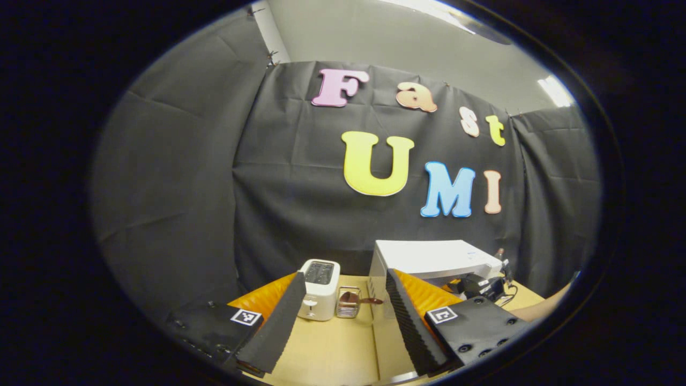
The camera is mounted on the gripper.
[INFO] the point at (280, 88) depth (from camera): 71 cm
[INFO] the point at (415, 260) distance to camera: 46 cm
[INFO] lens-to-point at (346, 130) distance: 78 cm
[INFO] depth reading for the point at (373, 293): 53 cm
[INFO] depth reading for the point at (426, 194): 80 cm
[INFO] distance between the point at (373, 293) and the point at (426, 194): 59 cm
